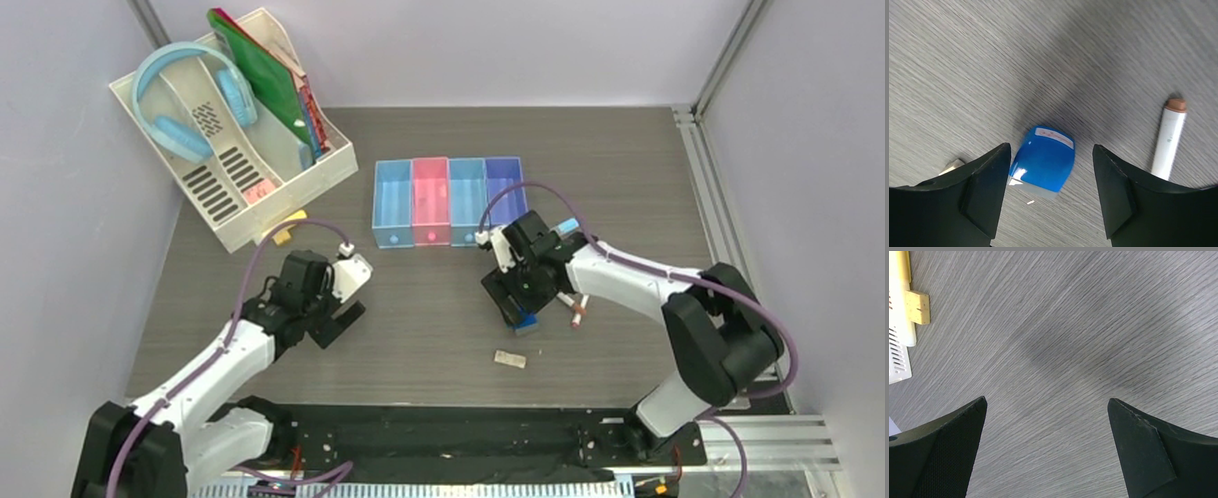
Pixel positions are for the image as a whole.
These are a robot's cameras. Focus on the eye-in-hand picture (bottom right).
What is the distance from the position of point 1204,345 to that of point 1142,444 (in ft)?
0.287

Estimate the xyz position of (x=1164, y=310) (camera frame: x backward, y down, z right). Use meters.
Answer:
(-0.137, -0.044, 0.076)

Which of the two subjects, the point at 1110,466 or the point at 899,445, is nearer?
the point at 899,445

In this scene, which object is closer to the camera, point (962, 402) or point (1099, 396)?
point (1099, 396)

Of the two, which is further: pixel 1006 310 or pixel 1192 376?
pixel 1006 310

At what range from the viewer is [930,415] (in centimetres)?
29.6

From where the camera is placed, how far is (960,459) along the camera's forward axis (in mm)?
105

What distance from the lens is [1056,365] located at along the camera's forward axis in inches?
7.25

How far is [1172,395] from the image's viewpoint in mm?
152

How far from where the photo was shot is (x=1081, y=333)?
6.50 inches

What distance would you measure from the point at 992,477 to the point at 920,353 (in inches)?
7.60

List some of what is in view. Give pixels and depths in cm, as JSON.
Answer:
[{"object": "table", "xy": [1069, 328], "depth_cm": 16.8}]

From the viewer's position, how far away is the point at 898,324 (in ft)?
0.777

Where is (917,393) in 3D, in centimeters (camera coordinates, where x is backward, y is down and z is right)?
(-29.2, 2.7, -20.1)

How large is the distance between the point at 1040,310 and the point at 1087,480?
0.178 metres

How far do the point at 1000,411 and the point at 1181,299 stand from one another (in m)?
0.200

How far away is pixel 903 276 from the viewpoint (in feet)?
0.696

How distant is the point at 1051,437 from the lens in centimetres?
21.4
